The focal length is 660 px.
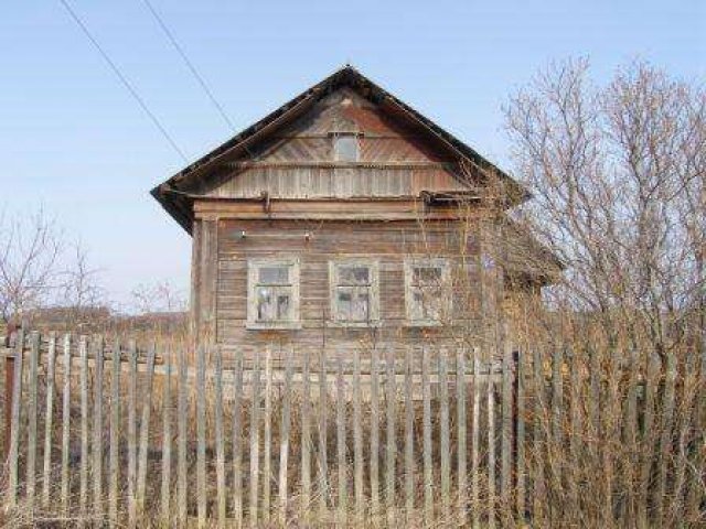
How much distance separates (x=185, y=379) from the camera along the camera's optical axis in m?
5.39

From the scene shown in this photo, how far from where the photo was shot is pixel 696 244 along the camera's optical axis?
5.84 meters

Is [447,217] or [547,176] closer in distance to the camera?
[547,176]

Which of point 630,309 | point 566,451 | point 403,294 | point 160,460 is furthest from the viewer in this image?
point 403,294

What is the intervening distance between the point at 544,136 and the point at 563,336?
114 inches

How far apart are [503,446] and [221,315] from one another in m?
8.47

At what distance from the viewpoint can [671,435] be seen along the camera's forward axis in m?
4.84

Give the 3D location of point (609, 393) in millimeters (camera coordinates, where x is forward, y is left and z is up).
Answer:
(4828, -1887, -954)

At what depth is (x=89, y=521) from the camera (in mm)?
5090

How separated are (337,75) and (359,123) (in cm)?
108

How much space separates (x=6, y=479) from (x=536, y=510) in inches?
168

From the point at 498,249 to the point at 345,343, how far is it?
560cm

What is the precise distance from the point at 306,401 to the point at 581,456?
2125 millimetres

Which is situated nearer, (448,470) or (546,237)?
(448,470)

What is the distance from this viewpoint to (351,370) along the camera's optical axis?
5820 mm

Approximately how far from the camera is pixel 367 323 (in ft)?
42.1

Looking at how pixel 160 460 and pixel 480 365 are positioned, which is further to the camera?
pixel 160 460

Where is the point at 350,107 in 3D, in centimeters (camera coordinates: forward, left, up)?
(1383, 6, 331)

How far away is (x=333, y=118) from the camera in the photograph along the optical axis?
13.7m

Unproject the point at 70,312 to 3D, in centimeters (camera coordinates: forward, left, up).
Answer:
(1545, 666, -113)

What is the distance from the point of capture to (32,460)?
5.31 m

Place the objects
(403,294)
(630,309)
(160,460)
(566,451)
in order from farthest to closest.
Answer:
(403,294) > (160,460) > (630,309) > (566,451)

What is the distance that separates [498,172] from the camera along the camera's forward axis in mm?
10695
